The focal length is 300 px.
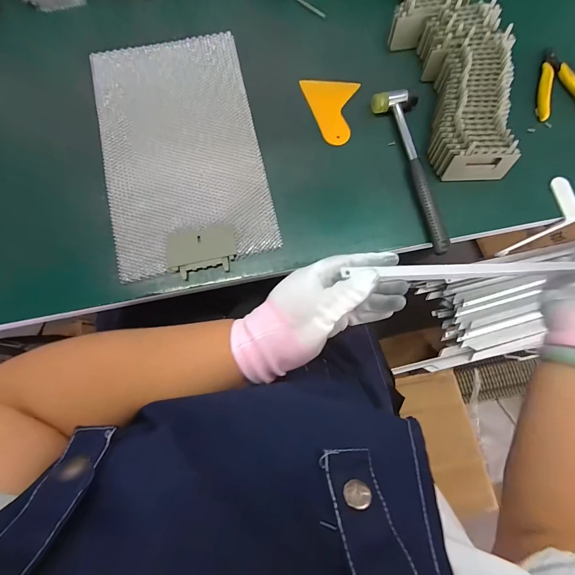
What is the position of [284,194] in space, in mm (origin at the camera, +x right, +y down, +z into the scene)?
(-4, -123, 404)

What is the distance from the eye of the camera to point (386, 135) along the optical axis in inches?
16.78

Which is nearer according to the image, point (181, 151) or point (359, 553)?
point (359, 553)

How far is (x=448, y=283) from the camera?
1.754 ft

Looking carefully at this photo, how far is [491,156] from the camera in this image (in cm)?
38.2

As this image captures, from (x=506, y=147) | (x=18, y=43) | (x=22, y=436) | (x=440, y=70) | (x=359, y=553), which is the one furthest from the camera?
(x=18, y=43)

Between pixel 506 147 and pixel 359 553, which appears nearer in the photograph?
pixel 359 553

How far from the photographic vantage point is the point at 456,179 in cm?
40.7

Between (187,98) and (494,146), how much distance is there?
1.352 ft

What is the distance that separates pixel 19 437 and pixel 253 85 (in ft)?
1.533

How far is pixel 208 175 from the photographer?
410mm

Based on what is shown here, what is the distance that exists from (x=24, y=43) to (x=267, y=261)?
1.791 feet

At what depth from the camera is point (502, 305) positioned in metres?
0.490

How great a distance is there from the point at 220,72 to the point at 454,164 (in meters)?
0.348

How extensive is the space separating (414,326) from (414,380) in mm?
363

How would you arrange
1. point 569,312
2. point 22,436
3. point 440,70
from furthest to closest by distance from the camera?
point 440,70, point 569,312, point 22,436

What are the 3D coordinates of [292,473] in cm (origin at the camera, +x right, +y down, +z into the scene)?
(0.4, 12.1, 19.7)

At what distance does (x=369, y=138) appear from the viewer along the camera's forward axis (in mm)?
426

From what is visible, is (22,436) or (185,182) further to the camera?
(185,182)

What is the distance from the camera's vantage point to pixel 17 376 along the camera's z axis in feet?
0.749

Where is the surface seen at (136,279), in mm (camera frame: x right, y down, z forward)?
(-187, -10, 378)

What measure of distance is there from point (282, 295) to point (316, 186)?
0.218 meters

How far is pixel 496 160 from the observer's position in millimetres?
389
